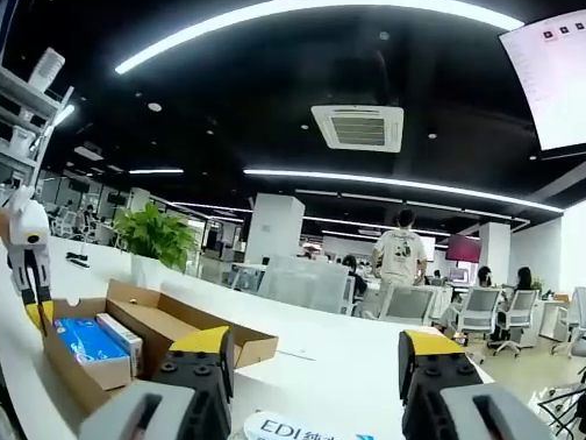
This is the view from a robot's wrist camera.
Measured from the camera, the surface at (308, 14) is 1.47 m away.
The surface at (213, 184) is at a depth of 4.97 m.
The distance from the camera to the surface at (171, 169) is 4.82 m.
